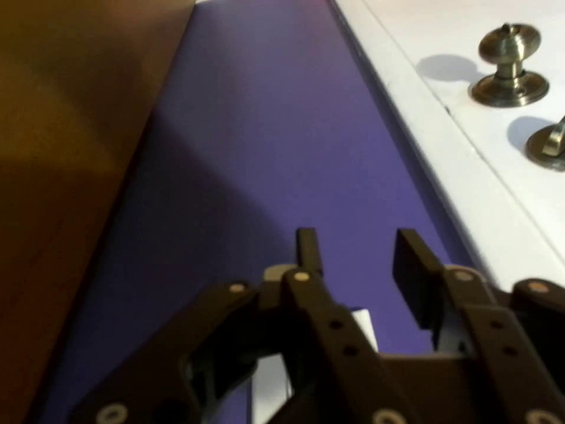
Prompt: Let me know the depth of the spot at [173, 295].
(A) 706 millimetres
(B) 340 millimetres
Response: (B) 340 millimetres

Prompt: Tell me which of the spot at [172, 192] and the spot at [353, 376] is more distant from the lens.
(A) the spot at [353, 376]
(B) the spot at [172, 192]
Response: (B) the spot at [172, 192]

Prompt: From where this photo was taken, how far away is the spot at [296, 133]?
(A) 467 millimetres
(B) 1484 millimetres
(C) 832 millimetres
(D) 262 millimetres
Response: (A) 467 millimetres

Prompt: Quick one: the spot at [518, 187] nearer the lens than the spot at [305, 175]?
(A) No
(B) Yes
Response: (B) Yes

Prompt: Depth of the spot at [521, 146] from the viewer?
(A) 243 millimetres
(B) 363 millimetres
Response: (B) 363 millimetres

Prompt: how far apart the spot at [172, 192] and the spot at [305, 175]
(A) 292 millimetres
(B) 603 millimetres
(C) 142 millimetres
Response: (C) 142 millimetres

